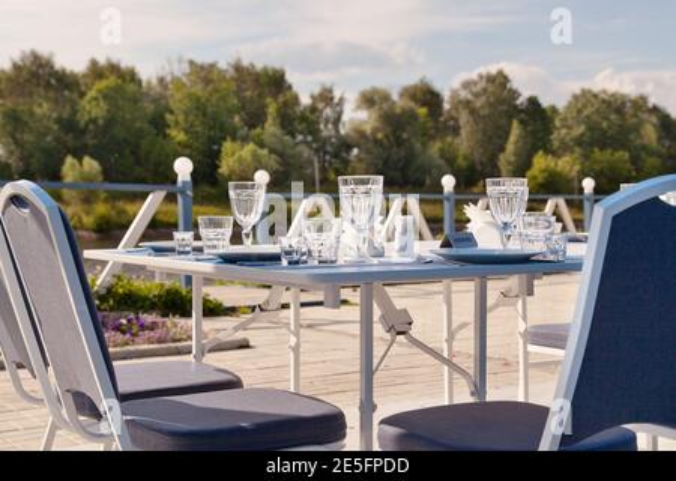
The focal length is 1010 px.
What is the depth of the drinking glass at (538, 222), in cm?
223.2
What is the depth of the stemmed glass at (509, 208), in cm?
234.8
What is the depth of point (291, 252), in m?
2.088
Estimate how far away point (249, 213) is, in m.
2.504
